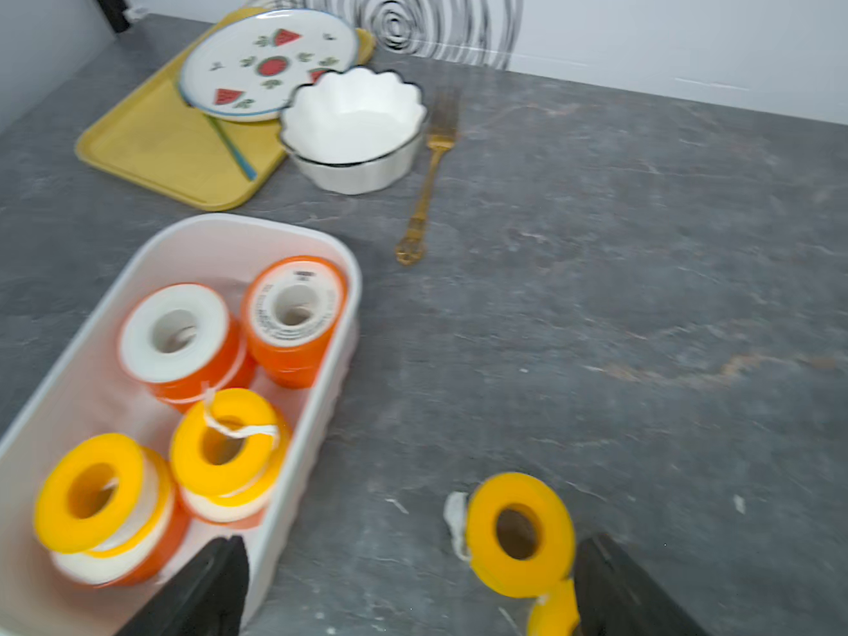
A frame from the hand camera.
fingertip-to-yellow tape spool located at column 523, row 555 lateral offset = 65 mm to the right
claw tip to the white fluted bowl located at column 355, row 118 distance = 437 mm
range to the yellow tape spool located at column 523, row 555 = 251 mm
the gold fork located at column 442, row 134 lateral displacement from the jaws = 30 mm to the right
the gold fork located at column 442, row 134 ahead of fingertips along the gripper's pointing direction = 411 mm
